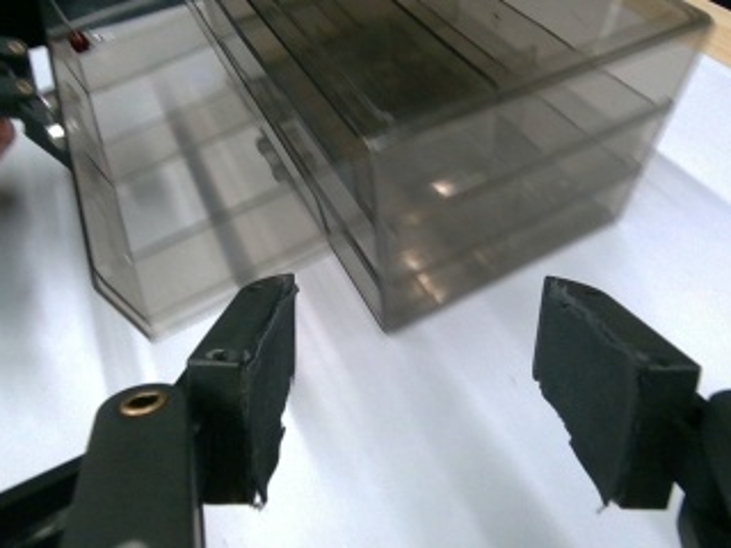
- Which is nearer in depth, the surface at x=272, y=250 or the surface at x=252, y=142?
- the surface at x=272, y=250
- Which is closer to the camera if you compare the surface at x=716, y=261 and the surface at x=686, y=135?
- the surface at x=716, y=261
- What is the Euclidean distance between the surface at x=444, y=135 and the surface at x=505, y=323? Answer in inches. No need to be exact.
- 4 inches
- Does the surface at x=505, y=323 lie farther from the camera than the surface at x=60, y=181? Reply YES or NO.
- NO
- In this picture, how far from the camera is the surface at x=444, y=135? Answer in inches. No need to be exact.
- 6 inches
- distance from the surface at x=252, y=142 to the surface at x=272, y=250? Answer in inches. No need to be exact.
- 7 inches
